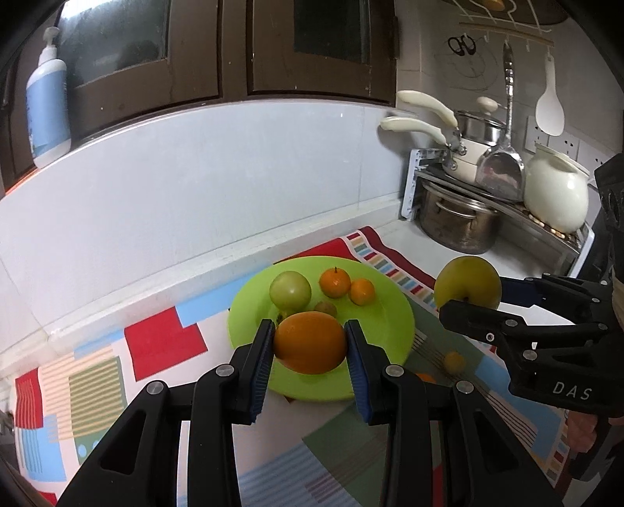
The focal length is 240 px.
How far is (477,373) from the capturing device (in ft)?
0.692

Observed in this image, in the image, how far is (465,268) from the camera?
0.125 metres

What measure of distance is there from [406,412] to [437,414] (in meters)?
0.017

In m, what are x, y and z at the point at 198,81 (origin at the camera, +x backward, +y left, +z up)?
(-0.230, 0.152, 0.251)

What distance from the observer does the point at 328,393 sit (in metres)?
0.198

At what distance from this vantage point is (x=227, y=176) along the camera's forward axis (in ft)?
0.899

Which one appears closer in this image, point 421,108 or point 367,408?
point 367,408

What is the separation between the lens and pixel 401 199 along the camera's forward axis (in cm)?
50.5

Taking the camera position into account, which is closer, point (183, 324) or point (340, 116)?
point (183, 324)

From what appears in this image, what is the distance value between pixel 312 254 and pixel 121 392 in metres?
0.341

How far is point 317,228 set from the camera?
1.289 feet

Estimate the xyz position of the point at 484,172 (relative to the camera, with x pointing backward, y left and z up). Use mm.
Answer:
(-319, -313, 165)

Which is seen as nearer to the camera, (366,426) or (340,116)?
(366,426)

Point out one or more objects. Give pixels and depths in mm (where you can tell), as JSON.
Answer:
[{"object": "colourful patterned mat", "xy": [164, 345], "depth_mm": 247}, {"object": "green plate", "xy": [384, 332], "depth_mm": 263}, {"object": "pale green fruit", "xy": [291, 289], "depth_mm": 276}, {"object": "white kettle", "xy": [556, 195]}, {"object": "steel pot", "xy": [456, 224], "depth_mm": 390}, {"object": "rack", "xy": [546, 234]}]

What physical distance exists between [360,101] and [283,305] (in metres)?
0.413

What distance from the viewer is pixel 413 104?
12.09 inches

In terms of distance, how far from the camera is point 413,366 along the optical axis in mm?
233

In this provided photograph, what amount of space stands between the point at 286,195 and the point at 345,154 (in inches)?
4.95
